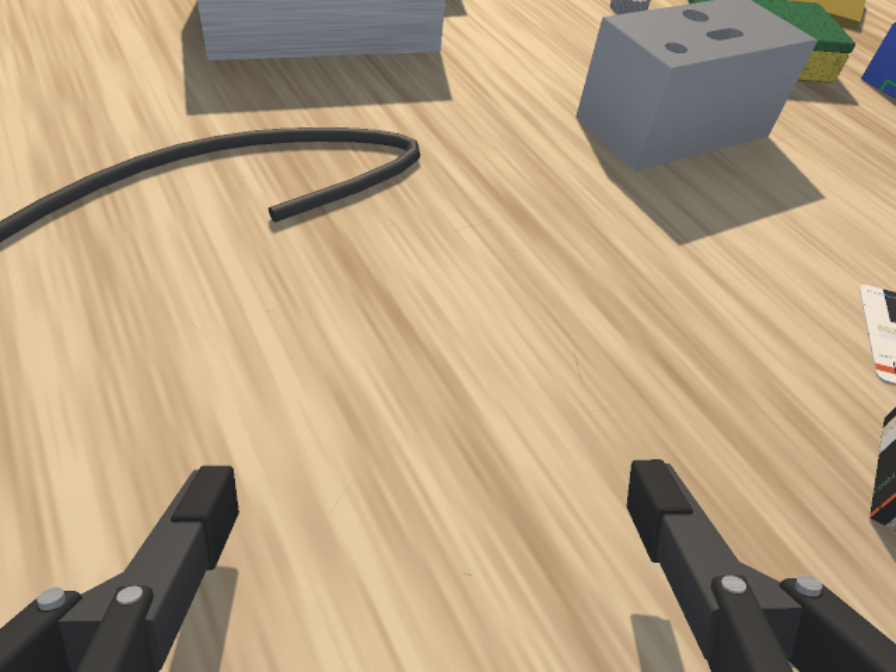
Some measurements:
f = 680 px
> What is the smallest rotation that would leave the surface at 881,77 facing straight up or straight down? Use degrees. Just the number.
90
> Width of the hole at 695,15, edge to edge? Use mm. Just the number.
13
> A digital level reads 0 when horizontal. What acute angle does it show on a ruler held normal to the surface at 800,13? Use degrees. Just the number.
90
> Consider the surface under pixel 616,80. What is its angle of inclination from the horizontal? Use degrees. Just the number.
90
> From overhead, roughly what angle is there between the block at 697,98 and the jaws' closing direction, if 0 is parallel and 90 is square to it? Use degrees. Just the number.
27
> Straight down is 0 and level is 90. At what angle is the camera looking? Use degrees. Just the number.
42
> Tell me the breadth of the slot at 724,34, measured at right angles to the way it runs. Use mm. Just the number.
9
